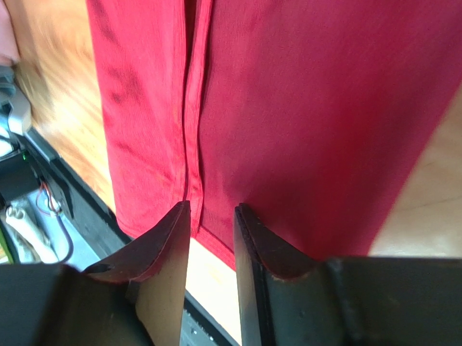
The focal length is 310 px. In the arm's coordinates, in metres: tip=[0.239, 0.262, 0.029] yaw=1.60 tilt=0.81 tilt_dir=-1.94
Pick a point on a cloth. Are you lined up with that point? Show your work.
Cloth: pixel (276, 99)
Spot straight below the gripper: (228, 195)
Offset right in the image: about 0.021 m
Offset up in the image: about 0.055 m
Image right, in the arm's axes = (cos(yaw), sin(yaw)) = (cos(1.60), sin(1.60)) = (-0.029, 1.000)
Image up, in the arm's axes = (-sin(yaw), cos(yaw)) = (-1.000, -0.029)
Move = offset right * image right + offset up * image up = 0.021 * (-0.029, 1.000) + 0.055 * (-1.000, -0.029) = (-0.056, 0.019) m
Target = tip + move = (0.239, 0.262) + (-0.056, 0.019) = (0.183, 0.281) m
Distance to move = sqrt((-0.056)^2 + 0.019^2) = 0.059 m
Lined up (within 0.02 m)? 0.059 >= 0.02, so no
